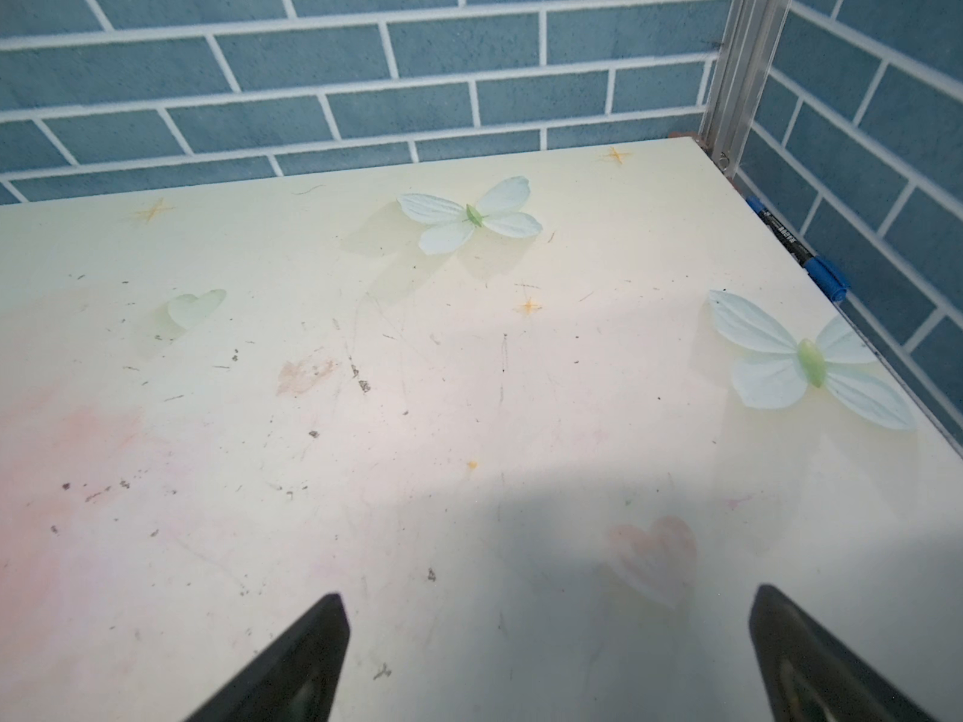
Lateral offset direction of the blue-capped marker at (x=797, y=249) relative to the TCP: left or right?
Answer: I'm going with right.
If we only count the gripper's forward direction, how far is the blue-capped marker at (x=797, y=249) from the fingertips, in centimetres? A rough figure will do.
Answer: Approx. 25 centimeters.
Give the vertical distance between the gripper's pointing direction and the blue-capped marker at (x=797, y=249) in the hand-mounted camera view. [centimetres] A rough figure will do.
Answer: 3 centimeters up in the tool frame.
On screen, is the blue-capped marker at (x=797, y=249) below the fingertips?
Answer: No.
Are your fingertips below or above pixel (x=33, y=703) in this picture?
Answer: In the picture, the fingertips are above pixel (x=33, y=703).
